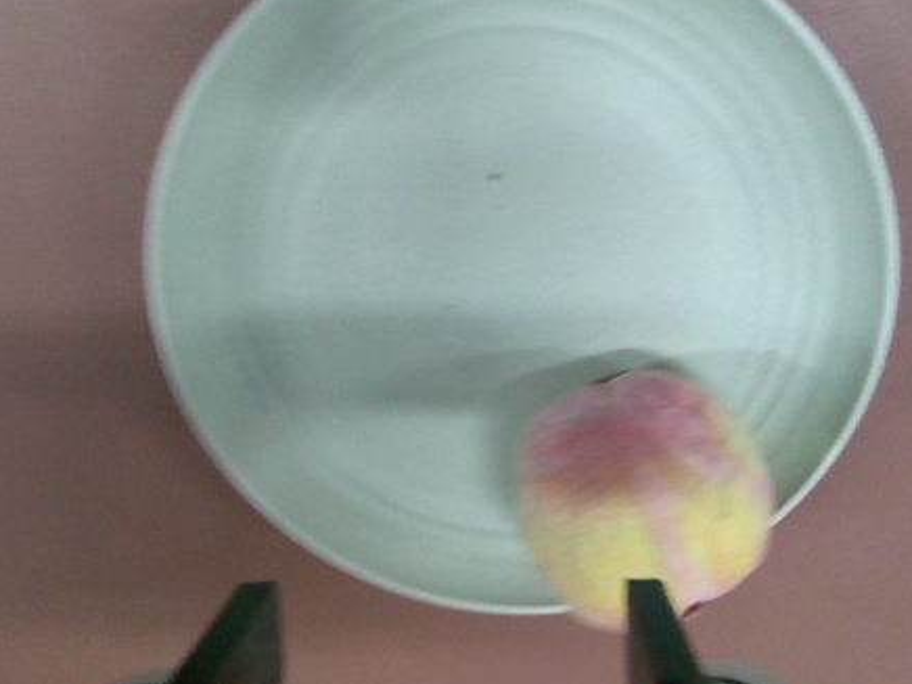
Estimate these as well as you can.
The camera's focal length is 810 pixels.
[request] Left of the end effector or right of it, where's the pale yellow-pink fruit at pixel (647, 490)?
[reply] Right, judging by the image.
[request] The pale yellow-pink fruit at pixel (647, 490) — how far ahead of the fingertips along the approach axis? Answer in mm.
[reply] Approximately 56 mm.
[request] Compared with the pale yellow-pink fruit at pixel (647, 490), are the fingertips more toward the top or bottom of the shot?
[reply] The fingertips are closer to the bottom edge than the pale yellow-pink fruit at pixel (647, 490).
